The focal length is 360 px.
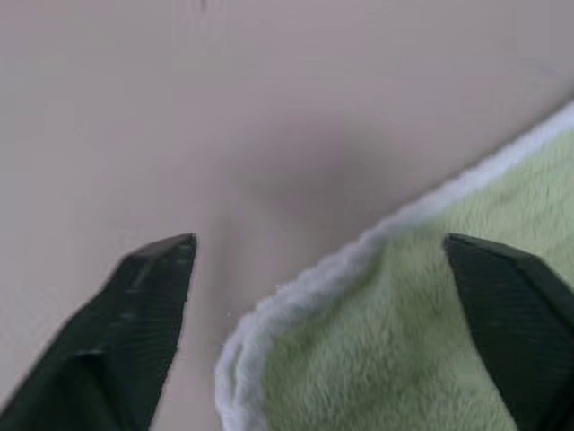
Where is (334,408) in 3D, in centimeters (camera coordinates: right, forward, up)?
(1.3, 9.4, -5.1)

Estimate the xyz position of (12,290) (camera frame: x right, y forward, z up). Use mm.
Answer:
(-90, 114, -24)

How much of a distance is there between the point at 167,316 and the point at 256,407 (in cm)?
3.6

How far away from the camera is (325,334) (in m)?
0.101

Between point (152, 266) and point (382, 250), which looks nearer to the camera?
point (152, 266)

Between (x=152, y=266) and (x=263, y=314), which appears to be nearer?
(x=152, y=266)

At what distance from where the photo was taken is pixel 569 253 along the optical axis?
0.119m

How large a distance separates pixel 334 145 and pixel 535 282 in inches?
3.23

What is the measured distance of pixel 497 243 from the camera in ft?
0.286

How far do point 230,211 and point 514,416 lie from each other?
0.095m

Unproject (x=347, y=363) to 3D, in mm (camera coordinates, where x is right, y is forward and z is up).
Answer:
(17, 96, -40)

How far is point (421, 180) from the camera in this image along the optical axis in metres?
0.127

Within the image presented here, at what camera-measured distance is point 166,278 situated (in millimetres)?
78

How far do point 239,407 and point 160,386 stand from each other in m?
0.026

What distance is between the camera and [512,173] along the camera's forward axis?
0.415 feet

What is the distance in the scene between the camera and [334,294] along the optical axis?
0.107m

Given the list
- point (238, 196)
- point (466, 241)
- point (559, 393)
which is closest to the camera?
point (559, 393)

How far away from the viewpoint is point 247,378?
9.3cm

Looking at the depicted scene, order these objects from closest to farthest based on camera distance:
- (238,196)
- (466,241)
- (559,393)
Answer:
(559,393) < (466,241) < (238,196)

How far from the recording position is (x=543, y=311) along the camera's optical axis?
64 mm

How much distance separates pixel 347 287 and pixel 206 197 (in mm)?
58
